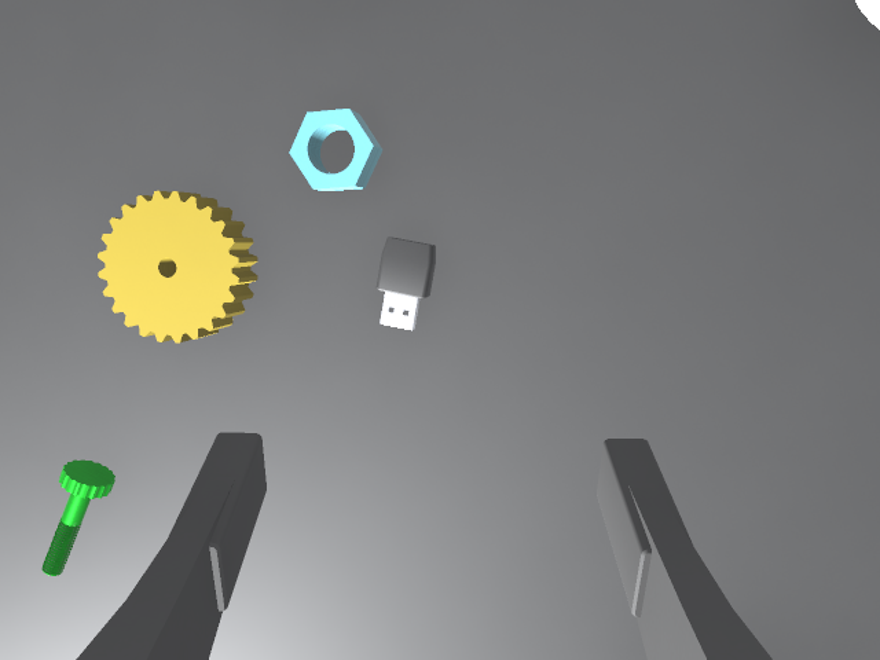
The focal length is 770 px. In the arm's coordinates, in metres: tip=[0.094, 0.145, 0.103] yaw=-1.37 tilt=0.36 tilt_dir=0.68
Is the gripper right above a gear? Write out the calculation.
Gear: pixel (178, 266)
Going straight down, the gripper lands at: (485, 375)
Offset right in the image ≈ -0.108 m
Offset up in the image ≈ 0.036 m
Image right, in the arm's axes = (cos(yaw), sin(yaw)) = (cos(-1.37), sin(-1.37)) = (0.199, -0.980)
Image up, in the arm's axes = (-sin(yaw), cos(yaw)) = (0.980, 0.199)
Move = offset right · image right + offset up · image up = -0.108 · (0.199, -0.980) + 0.036 · (0.980, 0.199) = (0.014, 0.113) m
Target = tip + move = (0.094, 0.145) + (0.014, 0.113) = (0.108, 0.258) m
Length of the move = √(0.014² + 0.113²) = 0.114 m
Lined up (within 0.02 m)? 0.114 ≥ 0.02, so no
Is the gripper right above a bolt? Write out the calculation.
Bolt: pixel (81, 488)
Going straight down, the gripper lands at: (485, 375)
Offset right in the image ≈ -0.148 m
Offset up in the image ≈ -0.046 m
Image right, in the arm's axes = (cos(yaw), sin(yaw)) = (cos(-1.37), sin(-1.37)) = (0.199, -0.980)
Image up, in the arm's axes = (-sin(yaw), cos(yaw)) = (0.980, 0.199)
Move = offset right · image right + offset up · image up = -0.148 · (0.199, -0.980) + (-0.046) · (0.980, 0.199) = (-0.075, 0.136) m
Target = tip + move = (0.094, 0.145) + (-0.075, 0.136) = (0.019, 0.281) m
Length of the move = √((-0.075)² + 0.136²) = 0.155 m
Lined up (within 0.02 m)? 0.155 ≥ 0.02, so no
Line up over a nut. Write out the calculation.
Nut: pixel (315, 139)
Going straight down, the gripper lands at: (485, 375)
Offset right in the image ≈ -0.060 m
Offset up in the image ≈ 0.082 m
Image right, in the arm's axes = (cos(yaw), sin(yaw)) = (cos(-1.37), sin(-1.37)) = (0.199, -0.980)
Image up, in the arm's axes = (-sin(yaw), cos(yaw)) = (0.980, 0.199)
Move = offset right · image right + offset up · image up = -0.060 · (0.199, -0.980) + 0.082 · (0.980, 0.199) = (0.068, 0.075) m
Target = tip + move = (0.094, 0.145) + (0.068, 0.075) = (0.162, 0.220) m
Length of the move = √(0.068² + 0.075²) = 0.101 m
Already lined up (within 0.02 m)? 0.101 ≥ 0.02, so no
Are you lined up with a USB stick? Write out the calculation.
USB stick: pixel (404, 279)
Going straight down, the gripper lands at: (485, 375)
Offset right in the image ≈ -0.028 m
Offset up in the image ≈ 0.034 m
Image right, in the arm's axes = (cos(yaw), sin(yaw)) = (cos(-1.37), sin(-1.37)) = (0.199, -0.980)
Image up, in the arm's axes = (-sin(yaw), cos(yaw)) = (0.980, 0.199)
Move = offset right · image right + offset up · image up = -0.028 · (0.199, -0.980) + 0.034 · (0.980, 0.199) = (0.028, 0.034) m
Target = tip + move = (0.094, 0.145) + (0.028, 0.034) = (0.122, 0.179) m
Length of the move = √(0.028² + 0.034²) = 0.044 m
Lined up (within 0.02 m)? 0.044 ≥ 0.02, so no
